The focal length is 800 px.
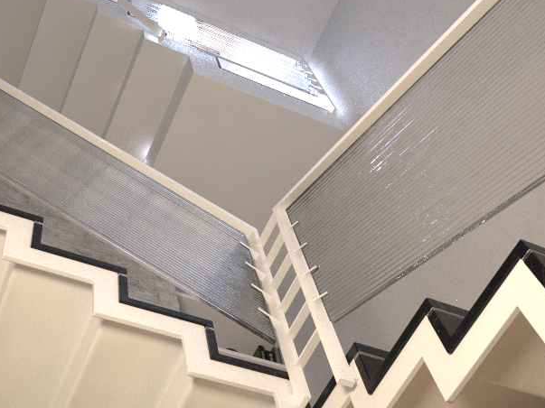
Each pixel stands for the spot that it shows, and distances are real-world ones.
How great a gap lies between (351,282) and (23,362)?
1181 mm

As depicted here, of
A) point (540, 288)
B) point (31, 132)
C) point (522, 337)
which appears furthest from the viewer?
point (31, 132)

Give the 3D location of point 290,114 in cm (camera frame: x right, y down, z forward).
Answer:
(11, -55, 497)

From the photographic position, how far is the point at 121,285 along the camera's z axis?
2550 millimetres

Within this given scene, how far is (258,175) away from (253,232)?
193 cm

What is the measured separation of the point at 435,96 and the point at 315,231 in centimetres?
65

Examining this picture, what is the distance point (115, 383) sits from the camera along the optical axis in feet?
8.51

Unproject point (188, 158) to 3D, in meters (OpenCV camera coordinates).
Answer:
(-0.52, -0.28, 4.98)

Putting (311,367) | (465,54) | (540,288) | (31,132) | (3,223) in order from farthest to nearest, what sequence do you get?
(311,367) > (31,132) > (3,223) > (465,54) > (540,288)

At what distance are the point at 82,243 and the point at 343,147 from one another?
2102mm

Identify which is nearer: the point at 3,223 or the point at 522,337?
the point at 522,337

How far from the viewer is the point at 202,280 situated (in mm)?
2735

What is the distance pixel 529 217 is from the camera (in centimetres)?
323

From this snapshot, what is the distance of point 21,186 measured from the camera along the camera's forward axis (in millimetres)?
2731

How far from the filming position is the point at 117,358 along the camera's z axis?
2.55 m

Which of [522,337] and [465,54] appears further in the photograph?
[465,54]

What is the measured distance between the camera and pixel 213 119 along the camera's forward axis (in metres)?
4.89

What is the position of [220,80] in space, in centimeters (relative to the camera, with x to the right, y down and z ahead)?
(-31, -73, 481)

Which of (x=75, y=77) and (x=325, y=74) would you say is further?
(x=325, y=74)

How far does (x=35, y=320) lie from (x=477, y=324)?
1.48 metres

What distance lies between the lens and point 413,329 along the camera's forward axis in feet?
6.80

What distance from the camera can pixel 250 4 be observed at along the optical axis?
580 centimetres

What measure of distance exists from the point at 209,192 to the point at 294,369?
2.73m
